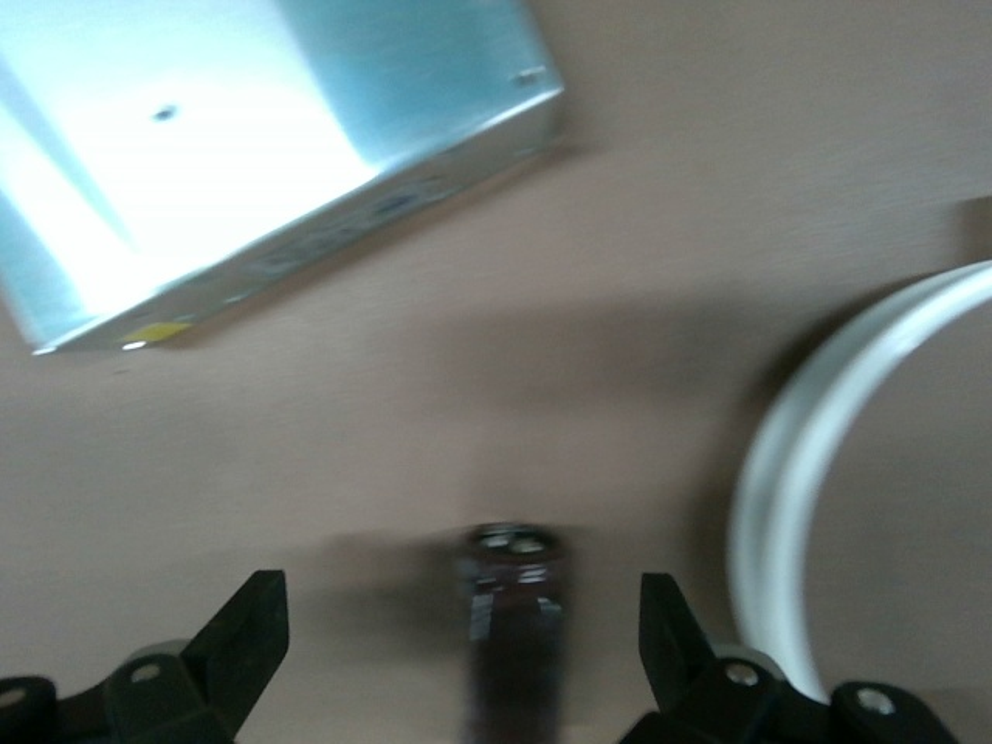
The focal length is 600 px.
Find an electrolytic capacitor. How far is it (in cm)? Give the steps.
Pixel: (512, 622)
Endpoints: (468, 633), (566, 633)
Apparent span = 566 − 468 = 98 px
Real span ≈ 2.6 cm
Distance from the camera = focal length × real span / apparent span = 600 × 2.6 / 98 = 15.9 cm
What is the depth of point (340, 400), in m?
0.174
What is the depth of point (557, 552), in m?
0.161
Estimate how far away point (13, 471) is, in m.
0.177
